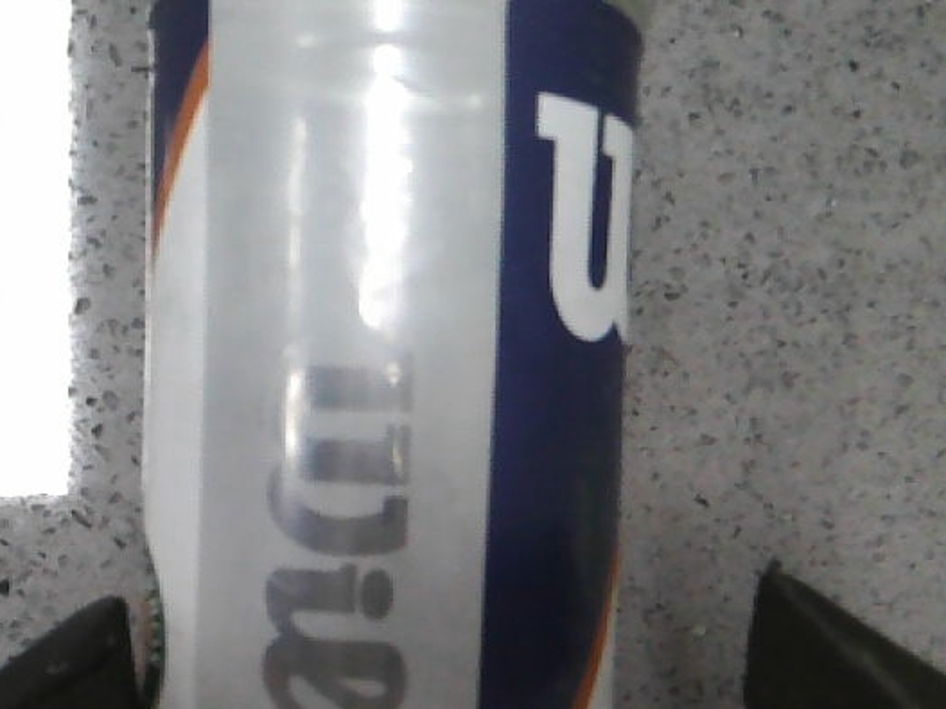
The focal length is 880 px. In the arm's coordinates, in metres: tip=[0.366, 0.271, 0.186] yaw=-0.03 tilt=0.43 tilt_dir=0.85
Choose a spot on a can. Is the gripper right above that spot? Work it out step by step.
Can: pixel (394, 178)
Spot straight below the gripper: (449, 652)
Offset right in the picture: about -0.012 m
Offset up in the picture: about 0.056 m
Picture right, in the arm's axes = (cos(yaw), sin(yaw)) = (cos(-0.03), sin(-0.03)) = (1.000, -0.030)
Picture up, in the arm's axes = (-sin(yaw), cos(yaw)) = (0.030, 1.000)
Move = offset right * picture right + offset up * picture up = -0.012 * (1.000, -0.030) + 0.056 * (0.030, 1.000) = (-0.010, 0.056) m
Target = tip + move = (0.366, 0.271) + (-0.010, 0.056) = (0.356, 0.327) m
Length of the move = sqrt((-0.010)^2 + 0.056^2) = 0.057 m
Lined up (within 0.02 m)? 0.057 >= 0.02, so no
